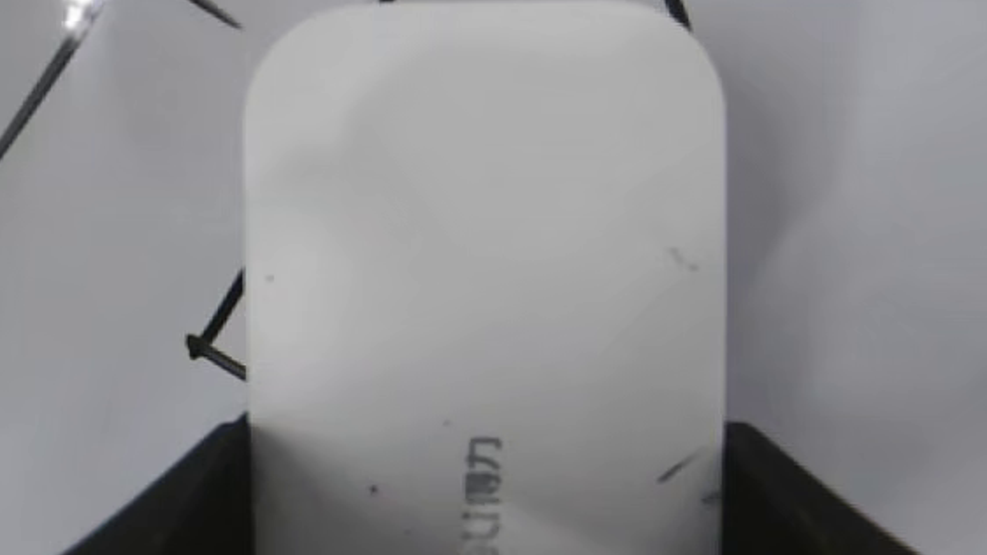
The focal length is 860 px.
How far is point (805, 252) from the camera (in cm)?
13.9
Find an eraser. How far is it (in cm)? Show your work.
Position in the image: (487, 295)
Edges: (250, 375), (724, 375)
Apparent size = 724 - 250 = 474 px
Physical size ≈ 5.9 cm
Depth = focal length · physical size / apparent size = 860 · 5.9 / 474 = 10.7 cm
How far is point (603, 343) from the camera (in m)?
0.11
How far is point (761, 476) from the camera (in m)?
0.10
